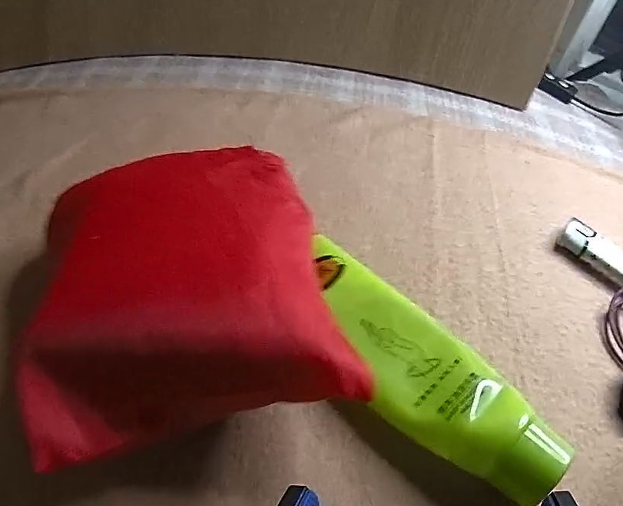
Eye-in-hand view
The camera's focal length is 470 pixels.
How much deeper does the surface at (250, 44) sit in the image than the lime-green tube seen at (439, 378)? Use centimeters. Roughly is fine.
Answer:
That's about 18 cm.
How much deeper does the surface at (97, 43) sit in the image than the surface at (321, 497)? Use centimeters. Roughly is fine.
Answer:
That's about 19 cm.
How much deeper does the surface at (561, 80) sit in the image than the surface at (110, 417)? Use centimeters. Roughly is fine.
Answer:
That's about 24 cm.
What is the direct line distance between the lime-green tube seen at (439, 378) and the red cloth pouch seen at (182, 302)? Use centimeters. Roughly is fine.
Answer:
Somewhere around 9 cm.
